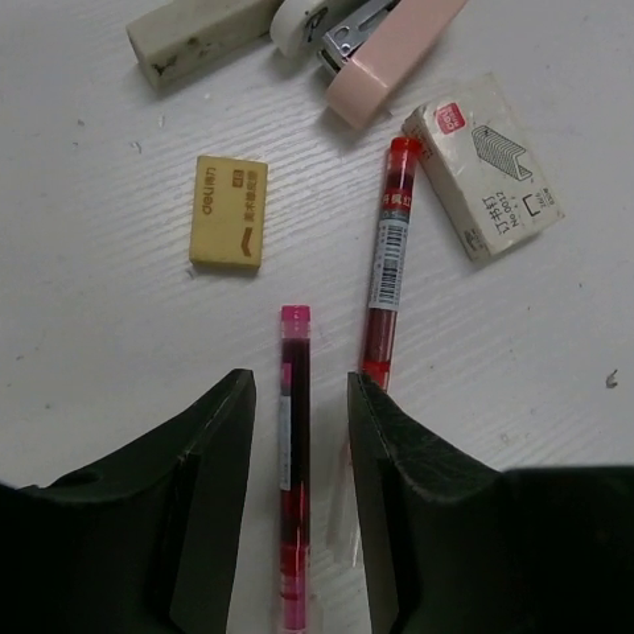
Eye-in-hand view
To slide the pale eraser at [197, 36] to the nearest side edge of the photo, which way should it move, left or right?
Left.

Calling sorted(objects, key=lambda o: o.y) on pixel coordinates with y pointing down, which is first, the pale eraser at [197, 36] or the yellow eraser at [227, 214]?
The pale eraser.

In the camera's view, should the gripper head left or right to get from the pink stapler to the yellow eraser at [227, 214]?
Left.

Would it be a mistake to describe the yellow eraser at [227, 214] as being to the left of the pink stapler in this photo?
No.

